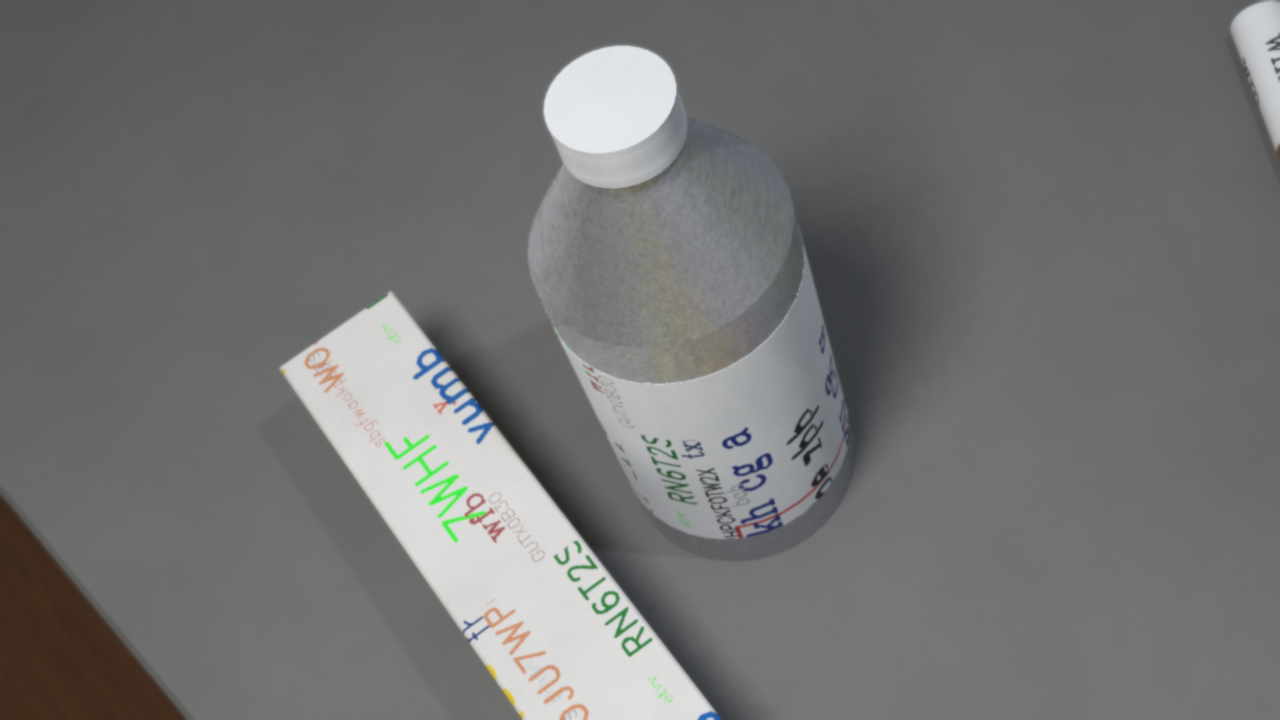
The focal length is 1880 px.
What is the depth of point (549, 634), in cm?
48.9
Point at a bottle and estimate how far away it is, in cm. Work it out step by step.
Location: (689, 313)
Opposite edges: (559, 337), (809, 268)
Span in the image = √((809 − 559)² + (337 − 268)²) = 259 px
Real span ≈ 6.4 cm
Distance from the camera = focal length × real span / span in the image = 1880 × 6.4 / 259 = 46.5 cm
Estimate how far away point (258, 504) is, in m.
0.585
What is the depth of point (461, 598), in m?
0.501
